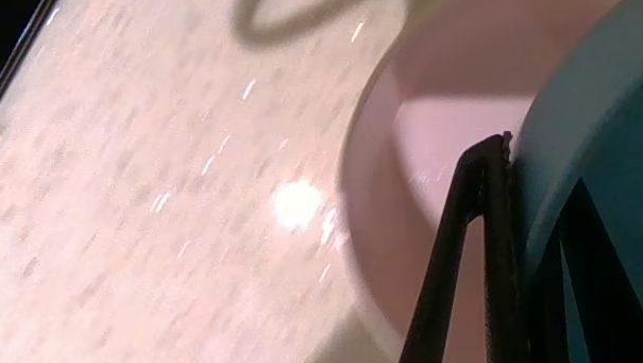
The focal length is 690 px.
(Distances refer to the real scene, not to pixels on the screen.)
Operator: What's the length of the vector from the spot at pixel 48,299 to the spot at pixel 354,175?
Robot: roughly 122 millimeters
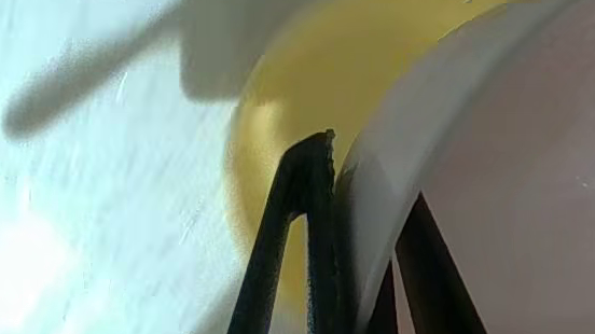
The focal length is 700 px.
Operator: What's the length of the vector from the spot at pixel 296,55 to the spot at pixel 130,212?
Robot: roughly 82 millimeters
